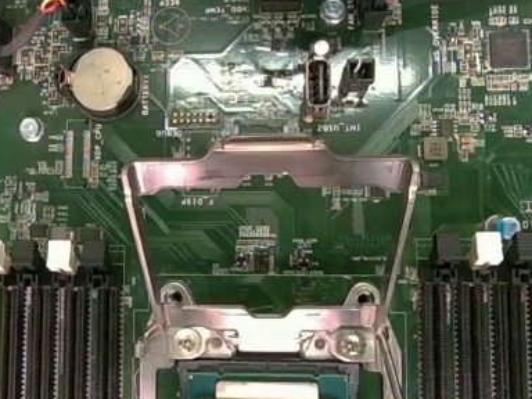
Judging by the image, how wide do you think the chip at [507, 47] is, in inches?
0.4 inches.
